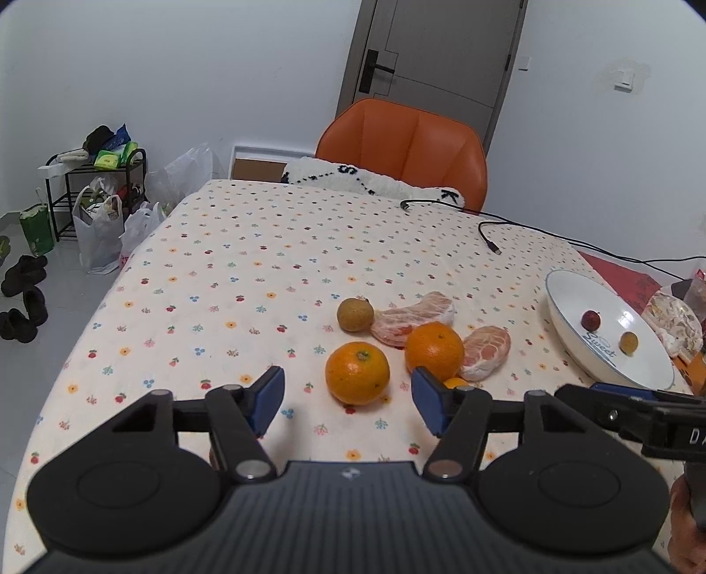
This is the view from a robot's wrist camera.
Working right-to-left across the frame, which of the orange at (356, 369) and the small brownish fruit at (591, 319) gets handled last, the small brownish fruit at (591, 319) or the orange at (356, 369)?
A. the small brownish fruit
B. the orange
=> B
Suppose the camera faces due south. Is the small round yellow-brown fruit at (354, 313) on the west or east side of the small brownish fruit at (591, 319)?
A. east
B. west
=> A
